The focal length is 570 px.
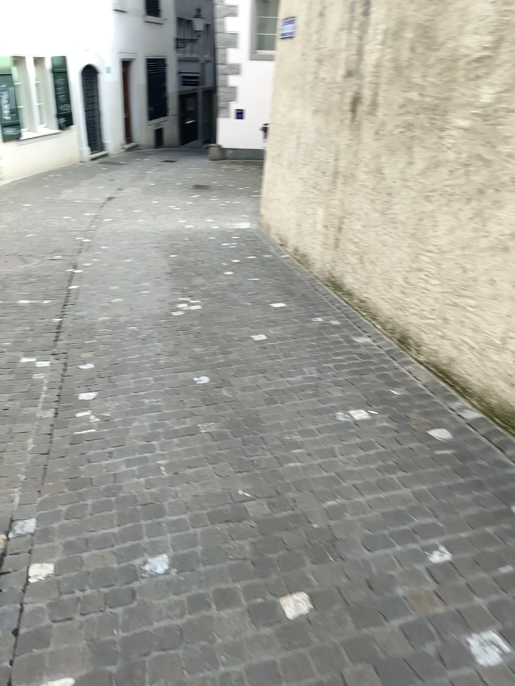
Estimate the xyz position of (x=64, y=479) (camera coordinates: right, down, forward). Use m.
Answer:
(-0.88, 0.66, 2.61)

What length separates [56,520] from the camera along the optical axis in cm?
232

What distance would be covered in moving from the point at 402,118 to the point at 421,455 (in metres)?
2.48

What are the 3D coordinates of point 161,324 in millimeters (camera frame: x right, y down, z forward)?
(-783, -92, 4668)

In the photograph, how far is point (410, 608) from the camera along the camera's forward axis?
1.84 meters

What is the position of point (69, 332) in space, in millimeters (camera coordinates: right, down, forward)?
(-1490, -26, 4543)

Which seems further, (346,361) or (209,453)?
(346,361)

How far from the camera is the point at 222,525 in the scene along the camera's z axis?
226 centimetres

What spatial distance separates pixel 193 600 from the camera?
1898mm

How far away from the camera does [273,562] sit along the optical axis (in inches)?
81.1

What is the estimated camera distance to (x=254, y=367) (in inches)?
151

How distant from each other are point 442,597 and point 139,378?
2.36 metres

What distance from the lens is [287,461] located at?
2.71 m

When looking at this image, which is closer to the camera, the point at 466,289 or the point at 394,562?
the point at 394,562

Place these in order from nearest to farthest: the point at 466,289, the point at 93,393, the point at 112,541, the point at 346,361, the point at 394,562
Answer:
the point at 394,562, the point at 112,541, the point at 466,289, the point at 93,393, the point at 346,361

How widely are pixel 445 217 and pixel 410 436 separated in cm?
139

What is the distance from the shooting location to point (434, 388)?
3.47 meters

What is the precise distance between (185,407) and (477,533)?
5.62 ft

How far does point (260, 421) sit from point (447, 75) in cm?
232

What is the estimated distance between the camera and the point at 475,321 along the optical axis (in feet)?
10.3

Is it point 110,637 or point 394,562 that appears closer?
point 110,637

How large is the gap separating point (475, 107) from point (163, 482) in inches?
101

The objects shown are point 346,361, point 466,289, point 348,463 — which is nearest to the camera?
point 348,463
